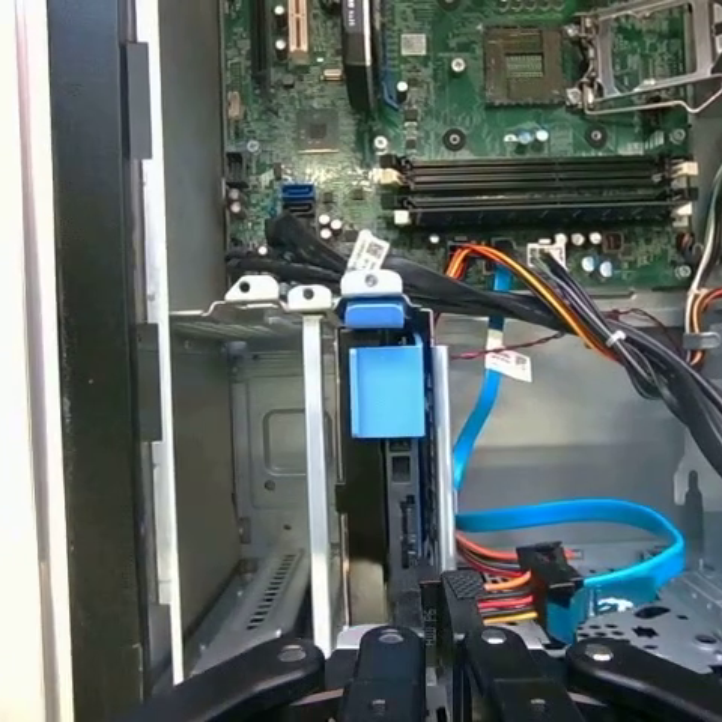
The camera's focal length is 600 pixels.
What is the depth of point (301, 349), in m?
0.326
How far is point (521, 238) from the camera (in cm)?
30.8
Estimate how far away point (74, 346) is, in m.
0.153
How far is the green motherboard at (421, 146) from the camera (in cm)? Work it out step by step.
Physical size ≈ 24.3 cm
Edges: (227, 146), (688, 146)
Apparent size = 688 − 227 = 461 px
Distance from the camera = focal length × physical size ÷ apparent size = 600 × 24.3 ÷ 461 = 31.6 cm
